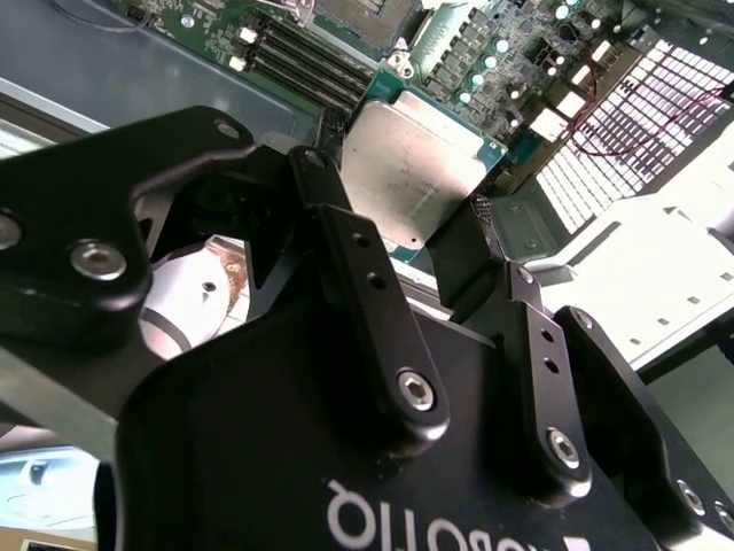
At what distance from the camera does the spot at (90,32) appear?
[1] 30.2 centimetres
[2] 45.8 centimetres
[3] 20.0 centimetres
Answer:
1
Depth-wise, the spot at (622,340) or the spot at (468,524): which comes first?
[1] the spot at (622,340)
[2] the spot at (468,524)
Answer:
2
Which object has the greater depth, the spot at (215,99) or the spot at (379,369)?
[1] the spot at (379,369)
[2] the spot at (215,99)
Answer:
2
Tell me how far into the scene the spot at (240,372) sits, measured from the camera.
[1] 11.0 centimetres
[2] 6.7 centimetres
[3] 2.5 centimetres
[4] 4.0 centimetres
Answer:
2
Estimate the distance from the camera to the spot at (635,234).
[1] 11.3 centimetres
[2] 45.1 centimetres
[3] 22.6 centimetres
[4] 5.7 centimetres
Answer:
2
